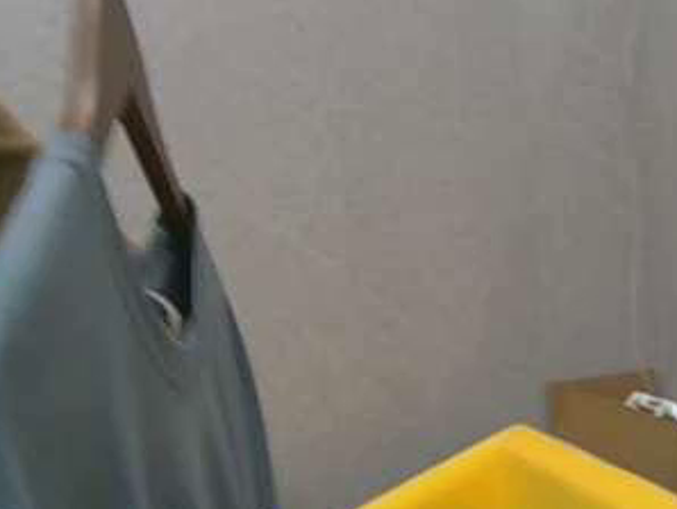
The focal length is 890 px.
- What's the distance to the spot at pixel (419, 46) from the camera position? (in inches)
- 80.2 inches.
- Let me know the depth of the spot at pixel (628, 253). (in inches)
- 84.0 inches.
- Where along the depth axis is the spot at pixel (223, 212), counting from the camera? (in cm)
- 197.8 centimetres.
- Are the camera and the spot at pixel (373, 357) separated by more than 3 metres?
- No.
